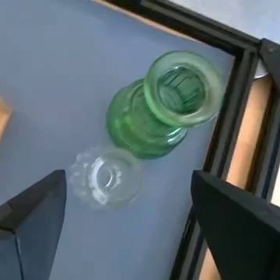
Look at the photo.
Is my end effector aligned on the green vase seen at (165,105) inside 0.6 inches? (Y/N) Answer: N
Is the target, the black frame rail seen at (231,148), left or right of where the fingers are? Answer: right
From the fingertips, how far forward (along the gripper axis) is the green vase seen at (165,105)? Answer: 2.2 inches
